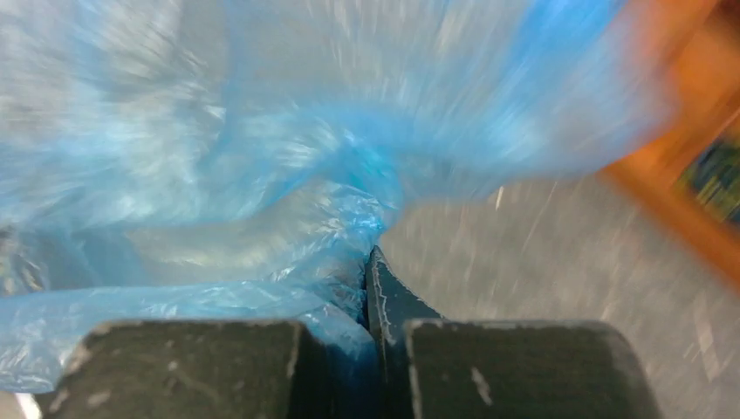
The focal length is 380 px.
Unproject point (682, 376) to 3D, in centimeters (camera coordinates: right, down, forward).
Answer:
(27.1, 14.3, 32.2)

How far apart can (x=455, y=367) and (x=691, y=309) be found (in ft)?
1.382

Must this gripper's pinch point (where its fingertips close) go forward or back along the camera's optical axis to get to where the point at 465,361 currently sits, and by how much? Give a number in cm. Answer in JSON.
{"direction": "back", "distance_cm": 11.8}

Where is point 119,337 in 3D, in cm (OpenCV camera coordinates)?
(-2.2, 1.1, 3.3)

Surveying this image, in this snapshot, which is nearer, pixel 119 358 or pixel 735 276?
pixel 119 358

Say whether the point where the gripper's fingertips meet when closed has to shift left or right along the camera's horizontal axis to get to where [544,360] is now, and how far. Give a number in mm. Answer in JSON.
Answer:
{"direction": "right", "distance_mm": 16}

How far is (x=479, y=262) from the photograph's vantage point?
0.344m

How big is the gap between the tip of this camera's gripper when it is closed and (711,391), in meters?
0.367

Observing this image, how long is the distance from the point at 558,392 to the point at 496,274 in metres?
0.331

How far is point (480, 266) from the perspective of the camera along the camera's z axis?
343mm

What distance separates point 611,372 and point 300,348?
1.03 inches

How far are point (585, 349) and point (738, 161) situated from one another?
401mm

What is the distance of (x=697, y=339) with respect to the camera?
329 millimetres

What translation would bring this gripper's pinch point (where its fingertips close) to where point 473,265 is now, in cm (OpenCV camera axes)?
(9.7, 3.3, 19.4)

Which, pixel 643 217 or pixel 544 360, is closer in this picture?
pixel 544 360

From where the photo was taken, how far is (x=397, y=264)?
1.127 feet

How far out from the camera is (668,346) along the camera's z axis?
32.8 cm

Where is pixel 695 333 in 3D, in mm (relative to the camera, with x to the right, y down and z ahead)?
(289, 108, 330)

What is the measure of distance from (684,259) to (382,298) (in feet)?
1.262

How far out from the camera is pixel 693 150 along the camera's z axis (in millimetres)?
324

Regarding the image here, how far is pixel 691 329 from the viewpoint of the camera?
331mm

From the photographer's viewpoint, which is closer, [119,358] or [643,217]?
[119,358]

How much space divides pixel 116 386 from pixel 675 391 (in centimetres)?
42.9

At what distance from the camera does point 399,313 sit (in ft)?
0.263

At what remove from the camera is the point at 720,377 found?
1.057ft

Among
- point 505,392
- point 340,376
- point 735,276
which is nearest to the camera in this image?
point 505,392

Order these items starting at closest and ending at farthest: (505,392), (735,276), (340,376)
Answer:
(505,392)
(340,376)
(735,276)
